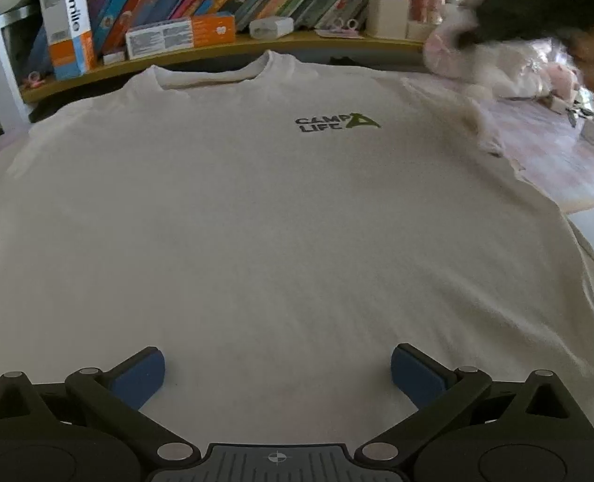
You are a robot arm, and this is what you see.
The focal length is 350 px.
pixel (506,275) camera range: 18.8 cm
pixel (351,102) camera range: 34.5 cm
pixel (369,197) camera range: 23.4 cm
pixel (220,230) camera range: 20.8 cm
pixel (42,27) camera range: 33.4 cm
